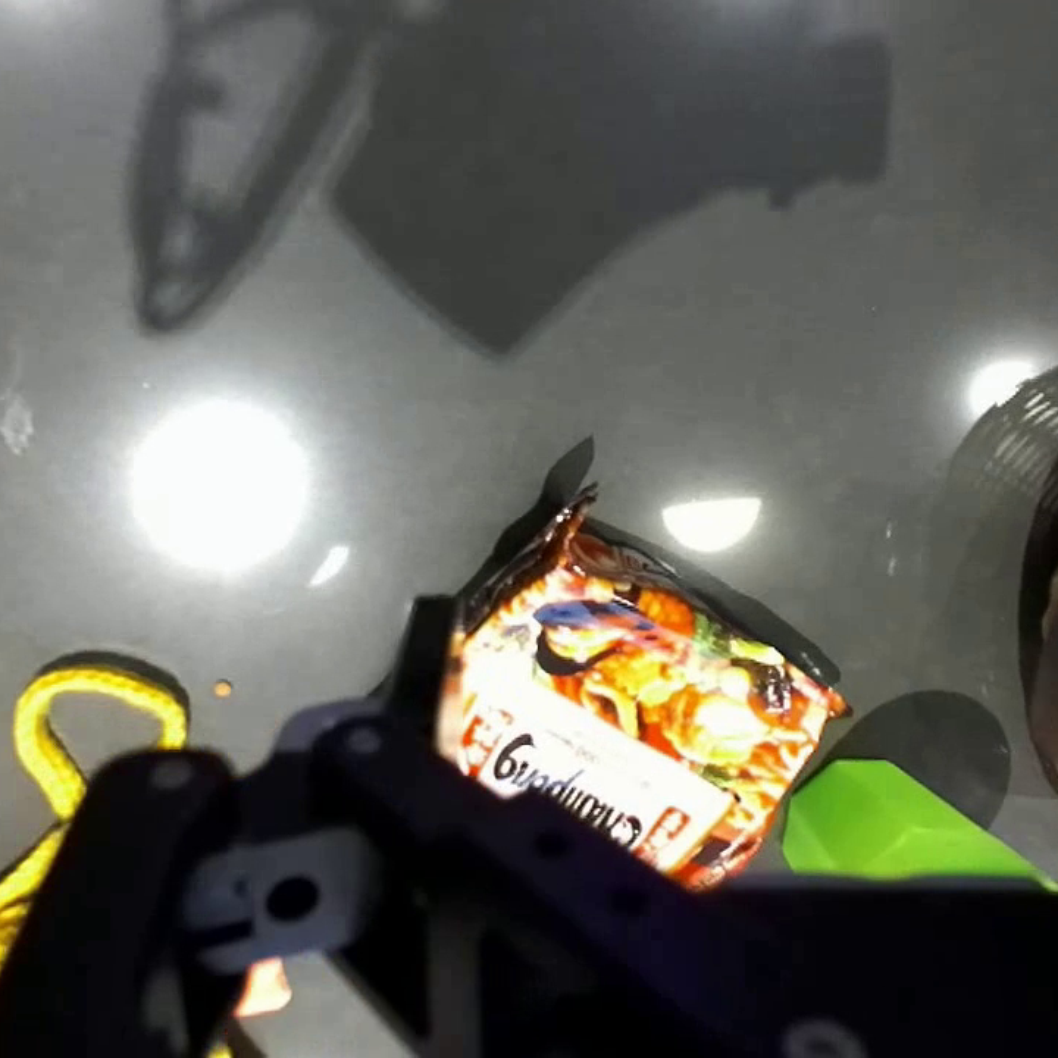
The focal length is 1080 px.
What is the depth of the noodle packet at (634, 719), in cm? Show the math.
Physical span ≈ 15.5 cm
Opposite edges: (474, 586), (766, 829)
Span in the image = √((766 - 474)² + (829 - 586)²) = 380 px
Distance = focal length × physical span / span in the image = 1080 × 15.5 / 380 = 44.1 cm
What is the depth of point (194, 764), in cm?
10.8
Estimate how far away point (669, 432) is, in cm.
42.3
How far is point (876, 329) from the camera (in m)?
0.428
